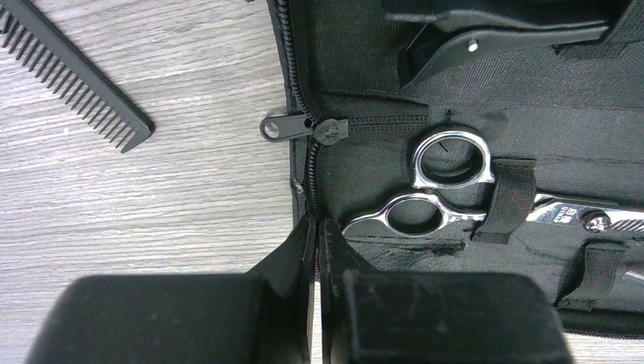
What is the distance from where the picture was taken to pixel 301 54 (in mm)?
113

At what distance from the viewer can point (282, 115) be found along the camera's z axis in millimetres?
127

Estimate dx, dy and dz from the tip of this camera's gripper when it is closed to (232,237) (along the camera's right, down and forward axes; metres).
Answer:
(-0.043, 0.010, 0.020)

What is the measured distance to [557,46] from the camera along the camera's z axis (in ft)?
0.341

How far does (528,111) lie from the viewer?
11.8 cm

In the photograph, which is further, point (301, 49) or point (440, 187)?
point (440, 187)

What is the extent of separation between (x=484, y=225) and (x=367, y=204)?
5.2cm

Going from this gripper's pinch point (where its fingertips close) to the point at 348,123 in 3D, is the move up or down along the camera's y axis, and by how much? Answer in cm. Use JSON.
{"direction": "up", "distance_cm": 4.1}

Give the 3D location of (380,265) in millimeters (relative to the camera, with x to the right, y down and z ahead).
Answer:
(29, 42, 165)

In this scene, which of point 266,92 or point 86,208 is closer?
point 266,92

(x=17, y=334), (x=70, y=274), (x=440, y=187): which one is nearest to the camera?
(x=440, y=187)

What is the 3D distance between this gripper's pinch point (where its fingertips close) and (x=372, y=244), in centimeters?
3.1

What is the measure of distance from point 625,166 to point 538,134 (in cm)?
3.7

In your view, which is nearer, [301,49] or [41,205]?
[301,49]

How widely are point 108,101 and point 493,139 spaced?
6.01 inches

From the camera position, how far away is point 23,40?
12.4 cm

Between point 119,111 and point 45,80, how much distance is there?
3.2cm

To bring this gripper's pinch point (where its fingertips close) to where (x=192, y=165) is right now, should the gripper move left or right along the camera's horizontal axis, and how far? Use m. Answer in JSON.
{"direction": "left", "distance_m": 0.055}

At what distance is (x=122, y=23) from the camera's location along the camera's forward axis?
0.117m

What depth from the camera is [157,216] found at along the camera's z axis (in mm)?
167

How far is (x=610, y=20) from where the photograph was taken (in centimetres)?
9.5

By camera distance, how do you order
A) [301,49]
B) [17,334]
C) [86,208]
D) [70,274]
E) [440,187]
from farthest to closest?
[17,334], [70,274], [86,208], [440,187], [301,49]

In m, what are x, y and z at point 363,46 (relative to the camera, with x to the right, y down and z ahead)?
(0.014, -0.047, 0.112)

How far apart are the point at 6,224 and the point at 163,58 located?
152mm

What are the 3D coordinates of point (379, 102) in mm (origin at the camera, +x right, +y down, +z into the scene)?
(21, -30, 121)

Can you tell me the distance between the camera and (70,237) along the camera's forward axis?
18.4cm
